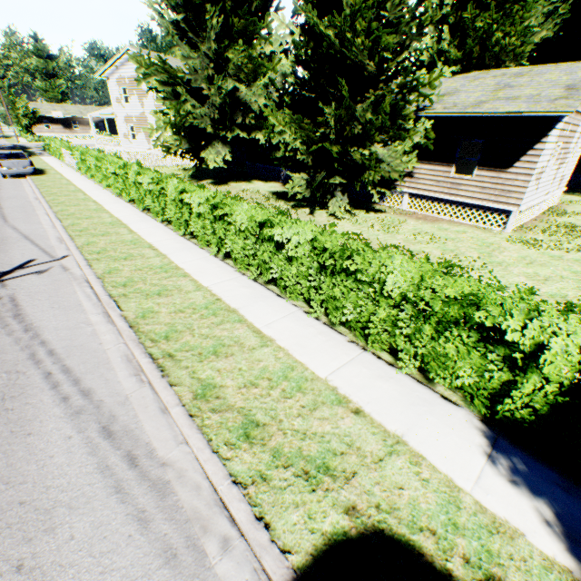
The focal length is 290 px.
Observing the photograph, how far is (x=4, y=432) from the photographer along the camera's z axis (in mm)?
3822

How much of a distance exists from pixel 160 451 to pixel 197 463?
0.53 metres

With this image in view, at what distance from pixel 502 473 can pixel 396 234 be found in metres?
9.77

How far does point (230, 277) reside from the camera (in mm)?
7801

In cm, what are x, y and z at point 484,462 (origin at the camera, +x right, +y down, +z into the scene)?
(240, 213, 360)

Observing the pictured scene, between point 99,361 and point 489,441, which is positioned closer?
point 489,441

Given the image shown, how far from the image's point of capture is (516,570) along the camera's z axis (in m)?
2.70

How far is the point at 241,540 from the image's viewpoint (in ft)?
9.59

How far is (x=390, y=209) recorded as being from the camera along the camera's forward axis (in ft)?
52.5

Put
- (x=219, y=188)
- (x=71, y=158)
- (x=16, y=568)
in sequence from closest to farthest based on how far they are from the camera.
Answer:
1. (x=16, y=568)
2. (x=219, y=188)
3. (x=71, y=158)

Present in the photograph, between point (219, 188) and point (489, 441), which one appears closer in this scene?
point (489, 441)

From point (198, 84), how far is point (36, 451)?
64.2 ft

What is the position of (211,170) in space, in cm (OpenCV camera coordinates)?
(-749, -1147, 2770)

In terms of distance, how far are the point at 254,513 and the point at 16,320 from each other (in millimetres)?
6263

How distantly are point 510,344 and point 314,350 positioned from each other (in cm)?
289

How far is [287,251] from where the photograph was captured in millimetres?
6488

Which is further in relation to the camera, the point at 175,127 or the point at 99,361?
the point at 175,127

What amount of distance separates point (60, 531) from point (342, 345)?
4.40m

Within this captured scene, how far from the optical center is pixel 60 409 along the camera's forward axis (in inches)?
164

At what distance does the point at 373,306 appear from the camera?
5.14 metres

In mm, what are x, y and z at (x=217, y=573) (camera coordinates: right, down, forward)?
(-679, 2628, 2699)

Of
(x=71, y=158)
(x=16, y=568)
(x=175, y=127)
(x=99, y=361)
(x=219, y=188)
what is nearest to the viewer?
(x=16, y=568)

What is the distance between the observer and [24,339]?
546cm
